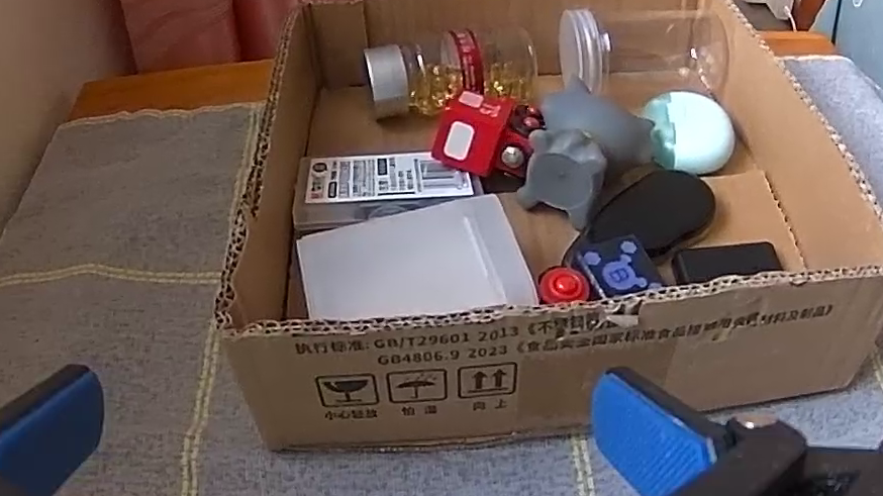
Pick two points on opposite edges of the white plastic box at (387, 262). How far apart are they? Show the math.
Physical span ≈ 8.3 cm
Opposite edges: (299, 272), (520, 249)
Apparent span = √((520 - 299)² + (272 - 249)²) = 222 px
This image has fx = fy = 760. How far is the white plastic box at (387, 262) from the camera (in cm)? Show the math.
Depth = focal length · physical span / apparent span = 760 · 8.3 / 222 = 28.4 cm
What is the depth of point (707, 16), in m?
0.399
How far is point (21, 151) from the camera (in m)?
0.452
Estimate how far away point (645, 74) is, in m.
0.431
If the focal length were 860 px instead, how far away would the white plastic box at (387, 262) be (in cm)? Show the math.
Depth = focal length · physical span / apparent span = 860 · 8.3 / 222 = 32.2 cm
